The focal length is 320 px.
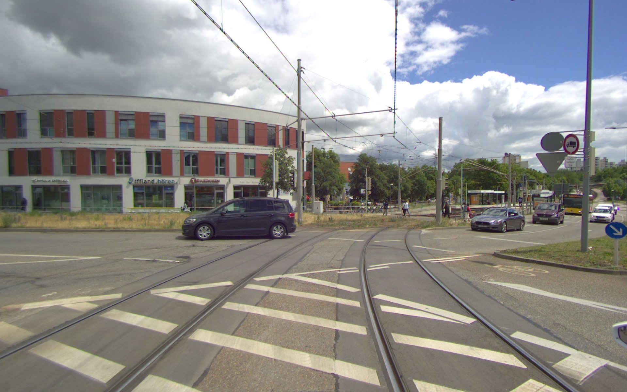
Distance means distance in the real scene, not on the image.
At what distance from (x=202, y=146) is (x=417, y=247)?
109ft

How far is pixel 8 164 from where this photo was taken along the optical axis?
117 feet

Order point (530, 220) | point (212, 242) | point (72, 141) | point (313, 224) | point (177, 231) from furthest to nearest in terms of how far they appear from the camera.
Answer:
point (72, 141)
point (530, 220)
point (313, 224)
point (177, 231)
point (212, 242)

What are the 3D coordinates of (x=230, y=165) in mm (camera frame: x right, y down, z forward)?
(-10667, -3915, 40153)

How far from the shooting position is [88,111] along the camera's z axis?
3522 centimetres

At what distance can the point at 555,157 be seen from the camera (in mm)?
10006

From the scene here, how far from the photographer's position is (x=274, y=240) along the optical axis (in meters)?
12.6

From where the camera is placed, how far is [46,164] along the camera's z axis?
3525 cm

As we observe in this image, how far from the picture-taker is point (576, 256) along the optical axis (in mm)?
8622

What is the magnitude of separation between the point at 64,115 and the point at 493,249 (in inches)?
1676

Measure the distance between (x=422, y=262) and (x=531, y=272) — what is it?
241 centimetres

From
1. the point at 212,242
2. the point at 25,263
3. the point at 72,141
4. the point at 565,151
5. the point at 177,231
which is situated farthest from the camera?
the point at 72,141

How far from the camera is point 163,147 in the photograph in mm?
36915

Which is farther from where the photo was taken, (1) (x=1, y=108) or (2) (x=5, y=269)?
(1) (x=1, y=108)

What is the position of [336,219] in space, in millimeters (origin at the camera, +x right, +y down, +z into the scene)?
(1613, 1613, 25270)

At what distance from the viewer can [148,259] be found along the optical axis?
8270mm

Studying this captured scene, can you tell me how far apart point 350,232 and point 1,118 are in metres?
43.2

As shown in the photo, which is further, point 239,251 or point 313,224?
point 313,224

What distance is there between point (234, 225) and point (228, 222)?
0.80 feet

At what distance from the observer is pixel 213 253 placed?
365 inches

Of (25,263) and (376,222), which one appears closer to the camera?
(25,263)

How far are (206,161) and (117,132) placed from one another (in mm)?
9820

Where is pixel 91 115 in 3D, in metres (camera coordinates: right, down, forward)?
(-24.50, -8.69, 35.18)
